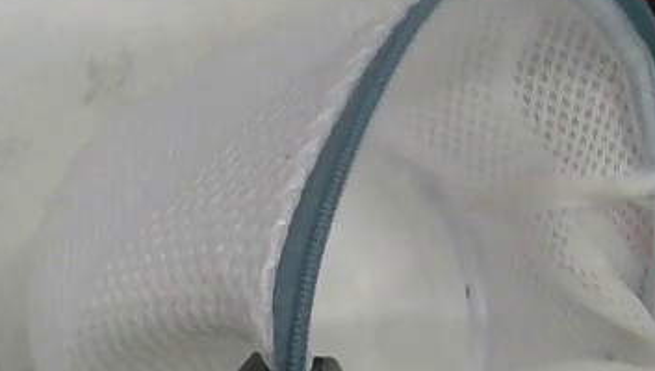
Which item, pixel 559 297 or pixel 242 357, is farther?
pixel 559 297

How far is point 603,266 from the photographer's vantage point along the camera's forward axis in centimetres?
23.4

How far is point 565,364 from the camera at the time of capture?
23.7 cm

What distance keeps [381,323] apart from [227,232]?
11.6cm

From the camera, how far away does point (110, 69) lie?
0.423 meters

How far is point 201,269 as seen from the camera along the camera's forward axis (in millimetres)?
137

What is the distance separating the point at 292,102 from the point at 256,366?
48mm

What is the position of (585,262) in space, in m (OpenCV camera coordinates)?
(0.075, 0.023, 0.234)

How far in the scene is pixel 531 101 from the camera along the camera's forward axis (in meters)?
0.221

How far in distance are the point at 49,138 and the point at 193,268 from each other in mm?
278

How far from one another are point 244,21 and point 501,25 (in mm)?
303

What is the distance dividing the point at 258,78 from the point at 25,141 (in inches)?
10.03

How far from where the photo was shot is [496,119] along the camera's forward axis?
0.735 ft

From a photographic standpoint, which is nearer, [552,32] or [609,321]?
[552,32]

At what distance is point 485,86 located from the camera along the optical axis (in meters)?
0.218

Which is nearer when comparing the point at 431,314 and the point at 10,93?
the point at 431,314

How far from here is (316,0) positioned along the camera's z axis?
529mm

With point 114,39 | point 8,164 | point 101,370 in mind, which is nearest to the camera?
point 101,370

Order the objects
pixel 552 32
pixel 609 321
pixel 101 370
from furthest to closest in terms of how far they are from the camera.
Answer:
1. pixel 609 321
2. pixel 552 32
3. pixel 101 370

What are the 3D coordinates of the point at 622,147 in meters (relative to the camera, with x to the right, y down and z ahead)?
(0.081, -0.010, 0.222)

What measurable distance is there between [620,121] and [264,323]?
0.136 meters

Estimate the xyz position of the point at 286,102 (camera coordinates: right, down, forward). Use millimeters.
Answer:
(-7, -15, 148)

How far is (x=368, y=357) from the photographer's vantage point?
0.237 meters
